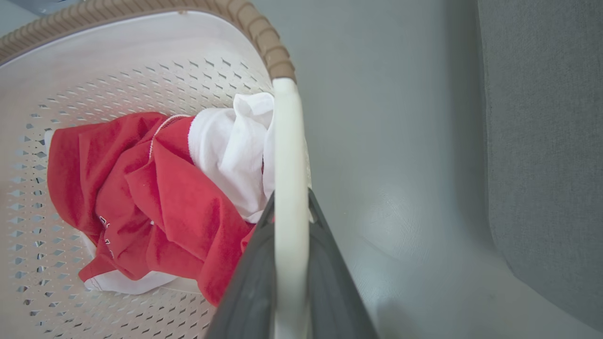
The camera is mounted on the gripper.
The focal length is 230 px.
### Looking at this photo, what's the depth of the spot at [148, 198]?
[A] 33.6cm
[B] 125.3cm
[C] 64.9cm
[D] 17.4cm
D

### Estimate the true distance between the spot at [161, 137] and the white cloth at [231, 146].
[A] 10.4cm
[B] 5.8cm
B

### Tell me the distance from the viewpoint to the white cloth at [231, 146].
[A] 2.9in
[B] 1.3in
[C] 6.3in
C

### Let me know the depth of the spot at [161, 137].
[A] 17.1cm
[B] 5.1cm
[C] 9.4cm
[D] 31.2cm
A

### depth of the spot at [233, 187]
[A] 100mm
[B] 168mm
B

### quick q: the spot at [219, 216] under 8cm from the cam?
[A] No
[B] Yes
A

